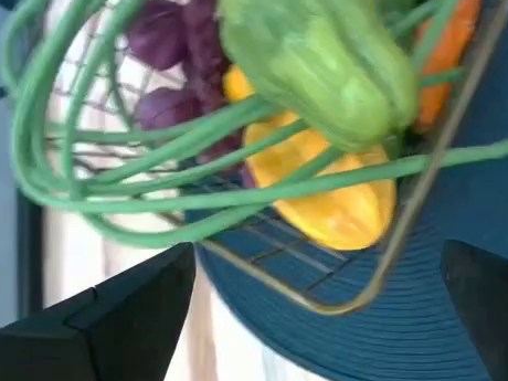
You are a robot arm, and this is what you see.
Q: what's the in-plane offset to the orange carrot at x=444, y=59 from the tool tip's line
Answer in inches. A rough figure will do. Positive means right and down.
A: [4, -2]
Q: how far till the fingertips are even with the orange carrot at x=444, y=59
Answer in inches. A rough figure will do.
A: 6
